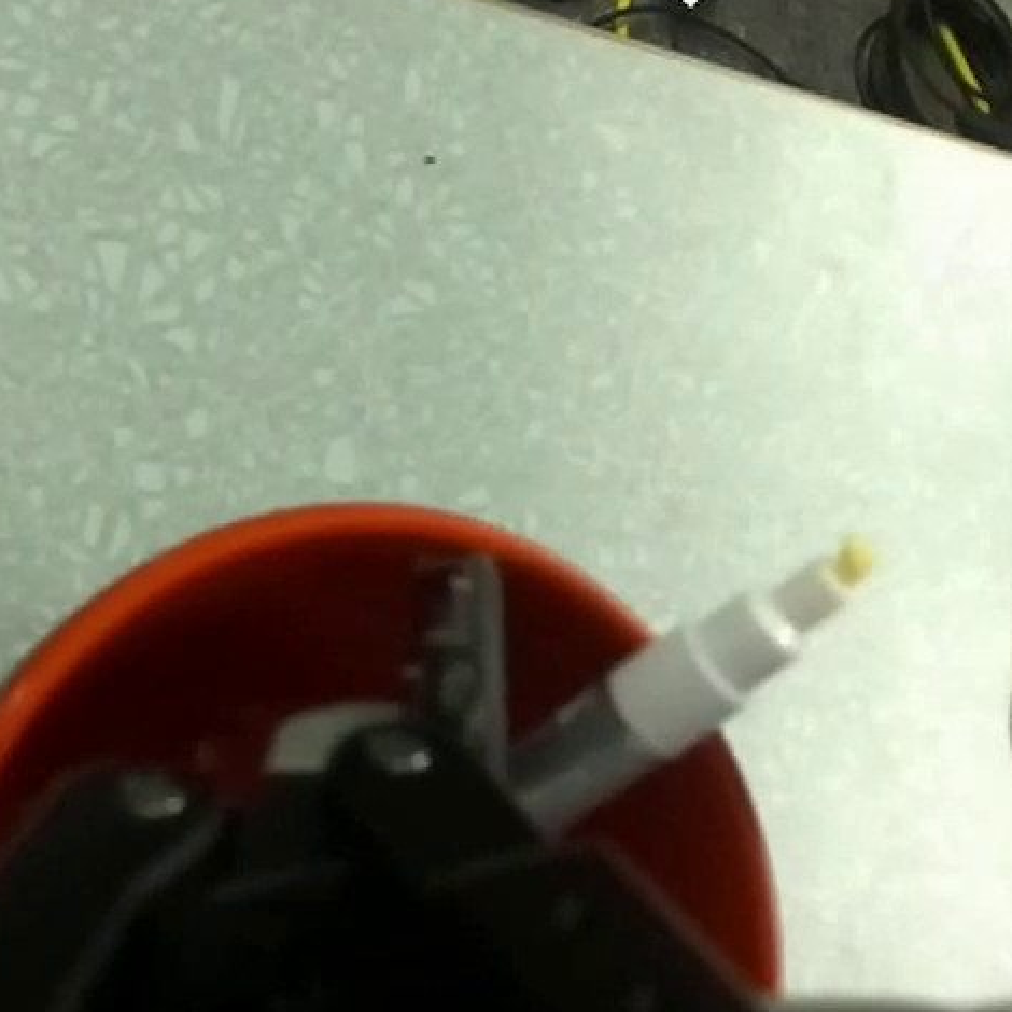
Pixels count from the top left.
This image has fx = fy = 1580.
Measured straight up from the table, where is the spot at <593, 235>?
0 mm

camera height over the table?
224 mm

